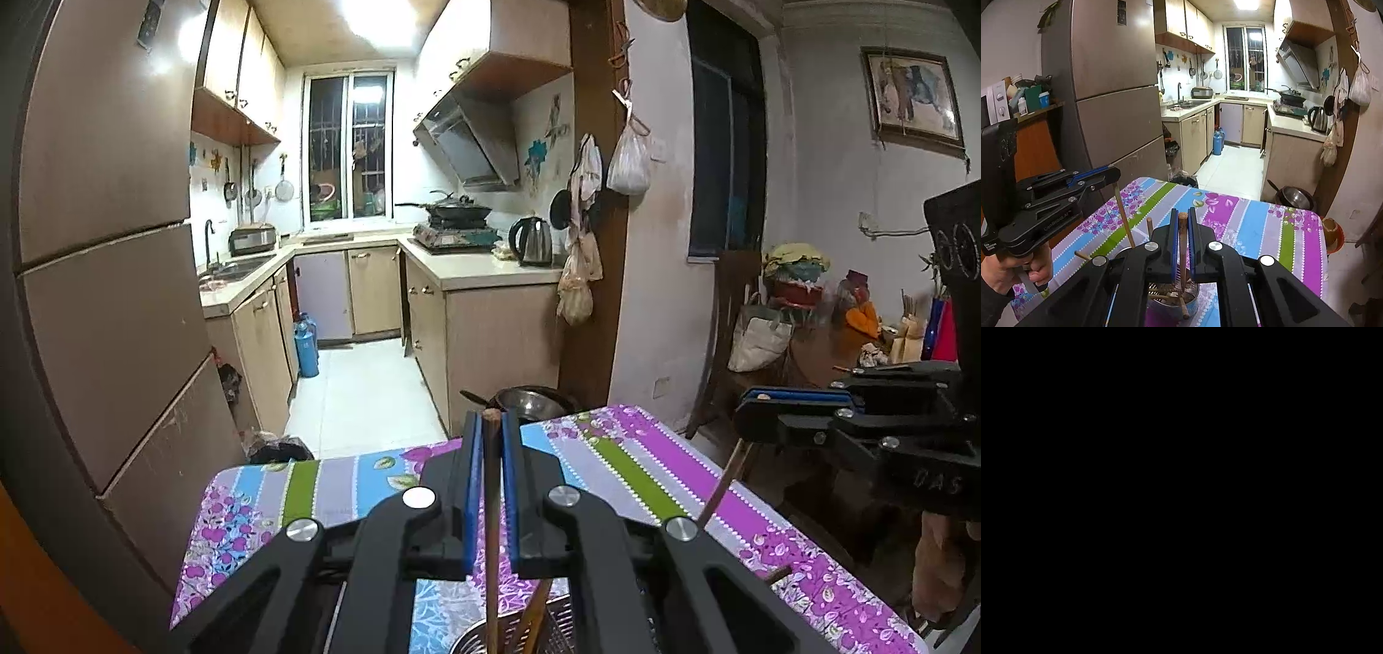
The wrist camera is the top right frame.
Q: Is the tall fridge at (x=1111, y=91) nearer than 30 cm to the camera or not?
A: no
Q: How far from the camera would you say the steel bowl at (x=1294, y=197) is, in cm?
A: The depth of the steel bowl at (x=1294, y=197) is 117.2 cm.
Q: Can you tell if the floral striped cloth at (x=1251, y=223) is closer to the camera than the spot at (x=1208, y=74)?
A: yes
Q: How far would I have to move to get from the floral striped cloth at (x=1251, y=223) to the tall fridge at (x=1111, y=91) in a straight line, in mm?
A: A string stretched from the floral striped cloth at (x=1251, y=223) to the tall fridge at (x=1111, y=91) would measure 807 mm.
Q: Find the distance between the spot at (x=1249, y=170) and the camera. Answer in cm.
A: The range from the camera to the spot at (x=1249, y=170) is 212.2 cm.
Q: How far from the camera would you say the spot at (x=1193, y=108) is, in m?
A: The spot at (x=1193, y=108) sits 1.857 m from the camera.
